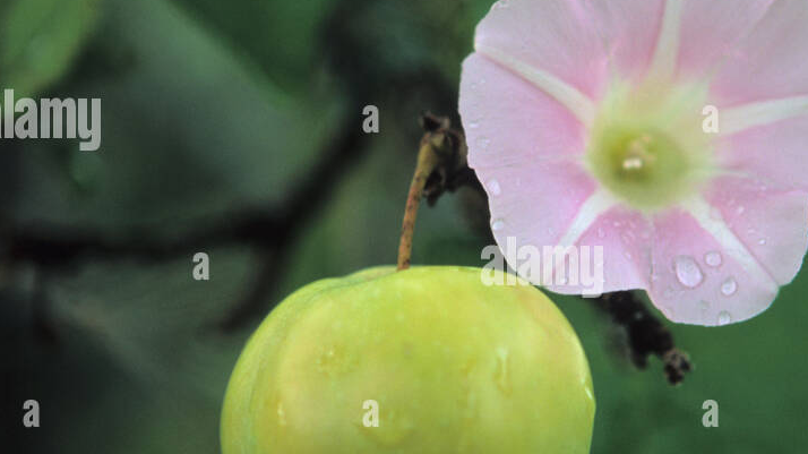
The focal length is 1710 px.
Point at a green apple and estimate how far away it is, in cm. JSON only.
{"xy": [411, 444], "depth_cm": 22.9}
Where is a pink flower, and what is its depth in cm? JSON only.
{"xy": [665, 119], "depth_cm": 25.3}
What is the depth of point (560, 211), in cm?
23.8
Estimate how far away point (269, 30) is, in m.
0.296
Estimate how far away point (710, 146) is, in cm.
25.0
